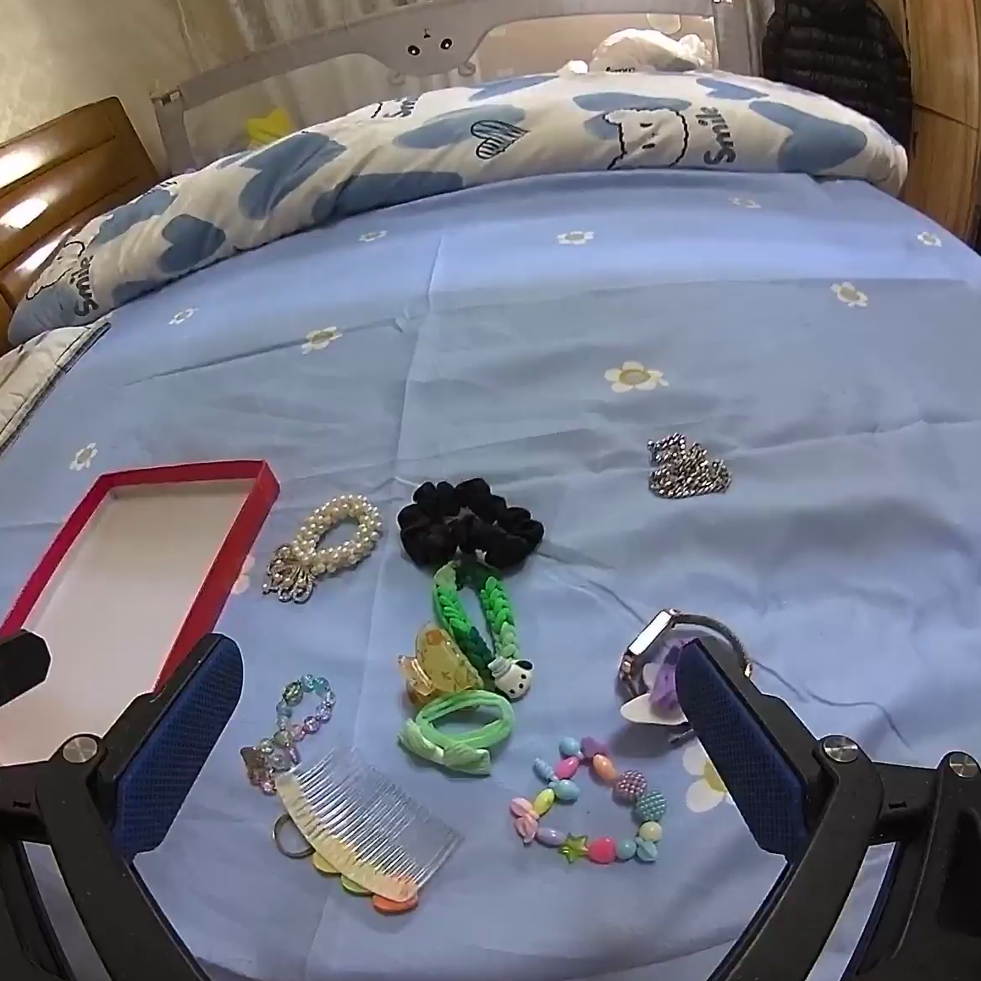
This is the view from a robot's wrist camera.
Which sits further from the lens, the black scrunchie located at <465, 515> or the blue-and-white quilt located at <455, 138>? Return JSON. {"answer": "blue-and-white quilt"}
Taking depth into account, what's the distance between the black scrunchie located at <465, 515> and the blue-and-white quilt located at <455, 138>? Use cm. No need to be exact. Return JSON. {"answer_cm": 77}
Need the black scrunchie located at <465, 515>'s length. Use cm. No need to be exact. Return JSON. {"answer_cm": 9}
